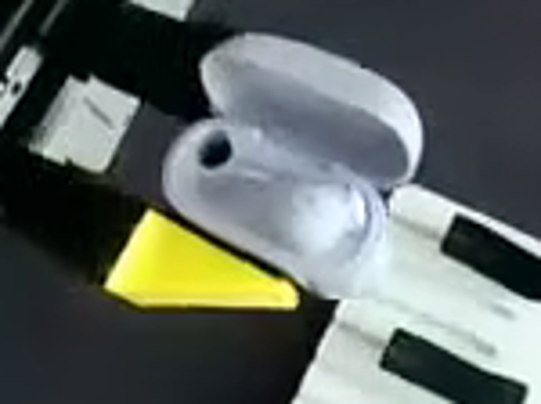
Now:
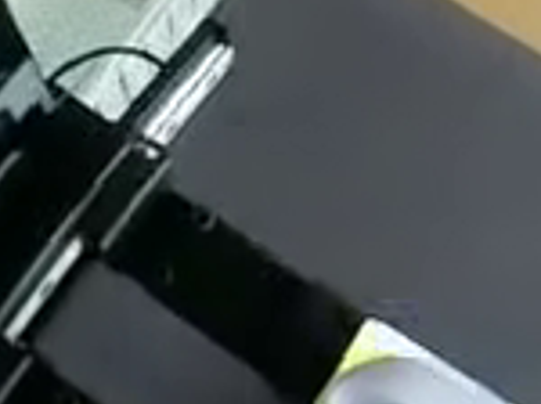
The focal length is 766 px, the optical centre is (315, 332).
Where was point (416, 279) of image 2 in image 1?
[440, 142]
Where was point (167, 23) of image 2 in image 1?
out of view
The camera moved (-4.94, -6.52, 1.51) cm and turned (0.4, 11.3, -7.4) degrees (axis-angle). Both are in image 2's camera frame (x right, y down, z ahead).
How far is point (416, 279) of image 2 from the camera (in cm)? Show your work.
In image 1: (440, 142)
Lens distortion: too large to triangulate
Depth by eye ~ 37.4 cm
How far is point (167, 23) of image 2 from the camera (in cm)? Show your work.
In image 1: out of view, so can't triangulate
Depth by eye ~ 33.9 cm
